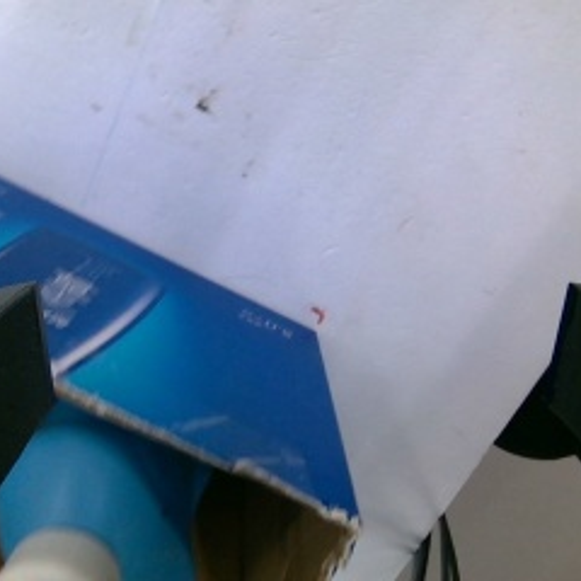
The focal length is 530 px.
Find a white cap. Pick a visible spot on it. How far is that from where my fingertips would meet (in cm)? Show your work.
Where the fingertips would meet: pixel (296, 325), depth ≈ 11.4 cm
White cap: pixel (61, 555), depth ≈ 14.3 cm
Ahead = object depth - fingertip depth = 14.3 - 11.4 = 2.9 cm
Right of the fingertips ≈ -6.2 cm
Down from the fingertips ≈ 6.5 cm
Distance = sqrt(ahead^2 + right^2 + down^2) = sqrt(2.9^2 + (-6.2)^2 + 6.5^2) = 9.4 cm
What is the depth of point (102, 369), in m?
0.17
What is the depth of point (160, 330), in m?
0.21
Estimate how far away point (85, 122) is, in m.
0.29
